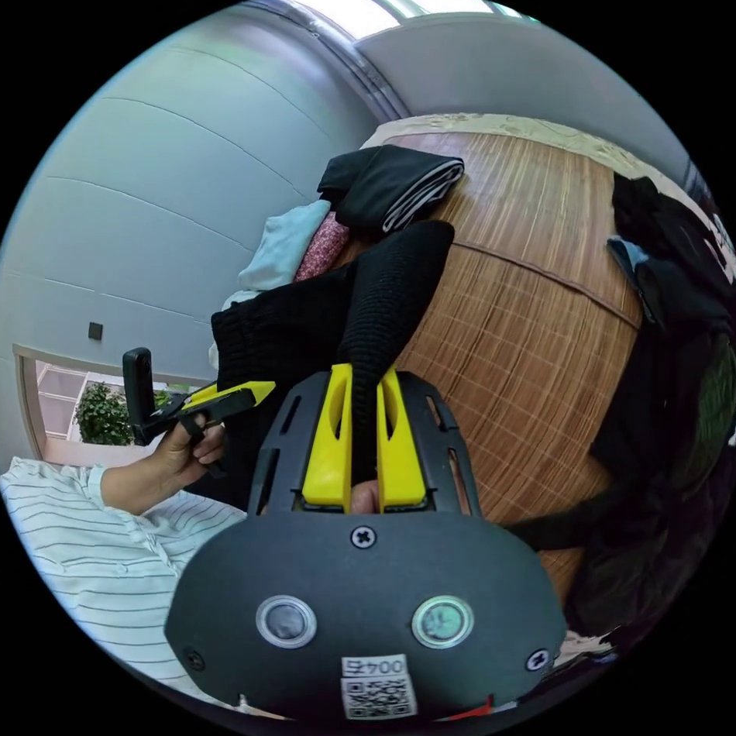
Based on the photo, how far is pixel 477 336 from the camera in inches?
21.90

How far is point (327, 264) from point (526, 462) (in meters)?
1.007

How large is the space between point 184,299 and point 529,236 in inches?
84.62

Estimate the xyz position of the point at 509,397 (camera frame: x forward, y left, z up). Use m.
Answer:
(0.490, -0.367, -0.074)

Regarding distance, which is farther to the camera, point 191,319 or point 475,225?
point 191,319

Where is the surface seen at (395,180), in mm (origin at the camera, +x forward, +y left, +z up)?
(586, -92, 644)

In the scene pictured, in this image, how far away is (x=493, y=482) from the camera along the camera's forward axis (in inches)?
18.63

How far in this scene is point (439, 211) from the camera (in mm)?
659

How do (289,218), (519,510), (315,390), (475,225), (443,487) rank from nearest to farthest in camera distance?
(443,487)
(315,390)
(519,510)
(475,225)
(289,218)

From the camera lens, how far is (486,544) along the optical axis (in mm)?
40

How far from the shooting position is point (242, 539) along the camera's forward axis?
4.2cm

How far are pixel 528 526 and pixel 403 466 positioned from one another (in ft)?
2.079

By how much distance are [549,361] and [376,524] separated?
2.008 ft

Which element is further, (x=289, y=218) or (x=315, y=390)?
(x=289, y=218)

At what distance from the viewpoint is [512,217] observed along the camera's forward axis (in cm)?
51.4

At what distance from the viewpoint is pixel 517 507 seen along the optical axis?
423mm

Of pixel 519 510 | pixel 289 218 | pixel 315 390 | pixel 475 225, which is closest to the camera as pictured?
pixel 315 390

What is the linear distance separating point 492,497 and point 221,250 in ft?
7.280

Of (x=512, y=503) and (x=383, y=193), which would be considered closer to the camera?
(x=512, y=503)

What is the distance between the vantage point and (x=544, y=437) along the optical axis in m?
0.424

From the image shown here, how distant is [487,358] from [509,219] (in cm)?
47.6

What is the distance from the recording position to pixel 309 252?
0.836 metres

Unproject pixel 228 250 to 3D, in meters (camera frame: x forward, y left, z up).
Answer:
(1.433, 1.152, 0.975)
